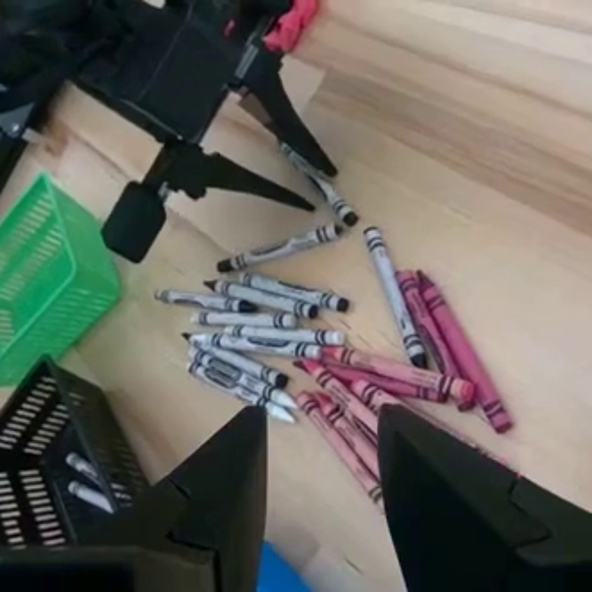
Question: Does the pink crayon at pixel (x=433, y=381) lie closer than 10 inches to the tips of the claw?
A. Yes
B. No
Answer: A

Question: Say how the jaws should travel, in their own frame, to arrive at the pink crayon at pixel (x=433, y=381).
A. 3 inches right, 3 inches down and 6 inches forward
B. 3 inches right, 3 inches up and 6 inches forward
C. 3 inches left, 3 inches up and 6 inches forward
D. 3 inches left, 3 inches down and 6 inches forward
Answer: A

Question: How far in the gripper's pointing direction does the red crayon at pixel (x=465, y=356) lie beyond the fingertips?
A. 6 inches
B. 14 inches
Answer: A

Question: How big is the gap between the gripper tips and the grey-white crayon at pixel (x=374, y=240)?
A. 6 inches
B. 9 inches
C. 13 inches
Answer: B

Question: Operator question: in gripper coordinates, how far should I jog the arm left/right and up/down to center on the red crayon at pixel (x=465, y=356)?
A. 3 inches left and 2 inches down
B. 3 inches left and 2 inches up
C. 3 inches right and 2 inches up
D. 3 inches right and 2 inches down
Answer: D

